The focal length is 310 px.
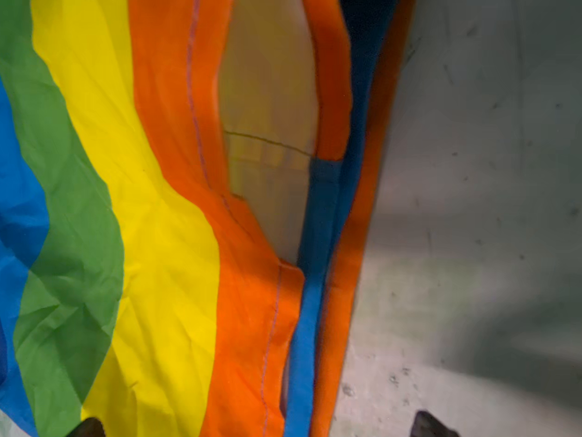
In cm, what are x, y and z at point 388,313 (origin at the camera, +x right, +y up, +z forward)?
(3.6, -3.4, 12.1)

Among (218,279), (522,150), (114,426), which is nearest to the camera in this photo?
(522,150)

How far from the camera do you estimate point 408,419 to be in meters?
0.121

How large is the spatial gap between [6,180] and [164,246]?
0.148 m

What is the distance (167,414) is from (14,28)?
7.62 inches

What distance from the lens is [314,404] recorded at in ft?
0.447

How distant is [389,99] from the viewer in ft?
0.385

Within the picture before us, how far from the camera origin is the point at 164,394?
0.482 feet

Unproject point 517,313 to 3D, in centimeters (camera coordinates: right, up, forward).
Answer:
(7.0, -2.8, 10.6)

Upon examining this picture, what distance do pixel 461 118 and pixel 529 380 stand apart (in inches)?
3.16

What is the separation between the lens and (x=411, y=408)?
0.393 ft

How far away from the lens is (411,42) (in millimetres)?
114

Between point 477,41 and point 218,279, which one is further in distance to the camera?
point 218,279

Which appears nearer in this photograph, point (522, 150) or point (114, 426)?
point (522, 150)

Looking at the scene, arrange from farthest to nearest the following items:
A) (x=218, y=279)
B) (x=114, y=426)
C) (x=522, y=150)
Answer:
(x=114, y=426), (x=218, y=279), (x=522, y=150)

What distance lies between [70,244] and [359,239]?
0.566 feet

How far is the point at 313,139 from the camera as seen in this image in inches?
4.74

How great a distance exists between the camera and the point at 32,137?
0.541ft

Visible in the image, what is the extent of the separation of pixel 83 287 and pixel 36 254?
0.050 meters

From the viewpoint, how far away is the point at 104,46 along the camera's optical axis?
0.337 ft

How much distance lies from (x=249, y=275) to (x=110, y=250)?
0.095 meters

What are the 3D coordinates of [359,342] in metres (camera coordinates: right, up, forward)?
(0.027, -0.047, 0.127)
